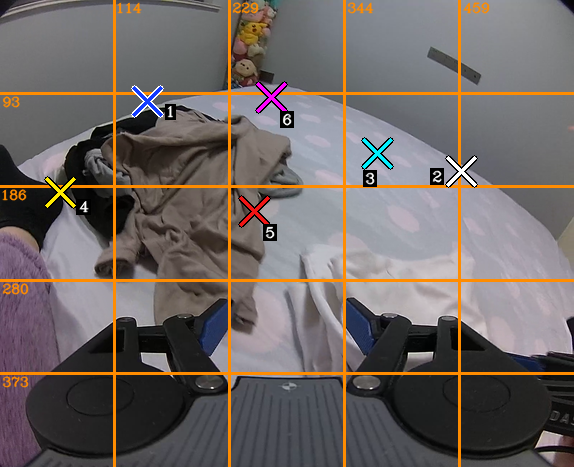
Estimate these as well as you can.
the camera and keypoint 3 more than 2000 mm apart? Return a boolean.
false
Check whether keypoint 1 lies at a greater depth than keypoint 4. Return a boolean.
true
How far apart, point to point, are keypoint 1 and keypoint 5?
1509 mm
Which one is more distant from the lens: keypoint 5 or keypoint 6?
keypoint 6
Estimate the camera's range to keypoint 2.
954 mm
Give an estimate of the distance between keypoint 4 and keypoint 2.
1294 mm
